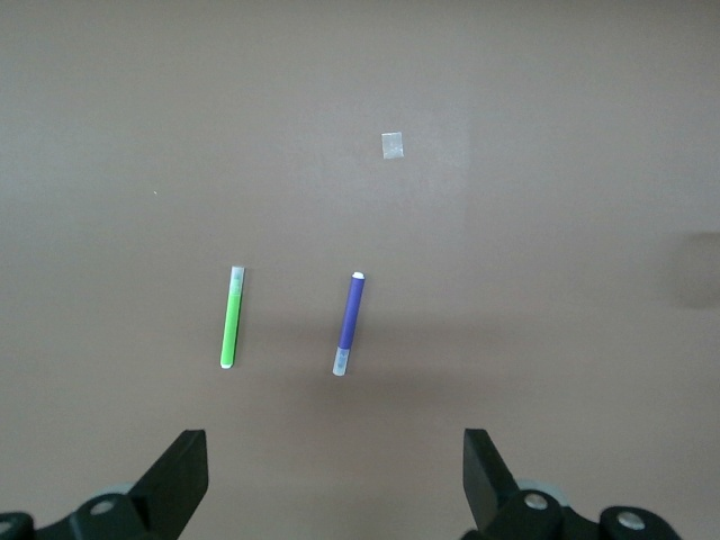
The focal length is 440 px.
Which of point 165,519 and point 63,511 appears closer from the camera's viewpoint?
point 165,519

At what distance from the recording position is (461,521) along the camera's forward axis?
0.569 m

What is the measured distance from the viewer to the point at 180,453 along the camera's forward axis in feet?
0.431

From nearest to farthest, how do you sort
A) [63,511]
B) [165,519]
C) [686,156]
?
[165,519], [686,156], [63,511]

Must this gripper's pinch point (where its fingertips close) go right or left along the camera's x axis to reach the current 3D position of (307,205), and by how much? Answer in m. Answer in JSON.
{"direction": "left", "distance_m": 0.059}

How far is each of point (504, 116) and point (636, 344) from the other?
0.321 m

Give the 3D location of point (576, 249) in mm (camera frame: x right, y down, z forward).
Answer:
(257, -31, 524)

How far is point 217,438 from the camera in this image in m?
0.579

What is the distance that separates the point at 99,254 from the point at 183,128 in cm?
19.8

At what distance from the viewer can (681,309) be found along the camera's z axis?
1.714 ft

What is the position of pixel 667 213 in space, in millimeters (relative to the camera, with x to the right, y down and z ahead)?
(361, -73, 512)

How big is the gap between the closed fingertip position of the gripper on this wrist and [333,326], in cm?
39.0

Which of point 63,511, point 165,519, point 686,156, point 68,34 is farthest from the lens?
point 63,511

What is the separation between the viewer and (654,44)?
1.621 feet

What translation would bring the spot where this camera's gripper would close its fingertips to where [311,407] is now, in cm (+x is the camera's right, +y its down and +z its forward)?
(-5.8, 11.1, 40.2)

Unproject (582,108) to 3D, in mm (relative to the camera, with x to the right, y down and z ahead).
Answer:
(256, -195, 506)

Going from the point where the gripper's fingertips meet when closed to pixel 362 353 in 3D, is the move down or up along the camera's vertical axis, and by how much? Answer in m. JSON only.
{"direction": "down", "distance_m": 0.038}

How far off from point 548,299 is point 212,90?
0.486 meters

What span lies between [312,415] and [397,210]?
0.285m

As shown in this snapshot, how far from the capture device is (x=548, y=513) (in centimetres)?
9.9

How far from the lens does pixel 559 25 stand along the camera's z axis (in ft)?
1.636

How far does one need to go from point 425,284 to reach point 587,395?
9.69 inches

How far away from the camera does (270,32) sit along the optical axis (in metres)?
0.521

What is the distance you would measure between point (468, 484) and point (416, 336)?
408mm

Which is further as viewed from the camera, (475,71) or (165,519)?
(475,71)

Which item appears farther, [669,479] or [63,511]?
[63,511]

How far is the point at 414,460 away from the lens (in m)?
0.564
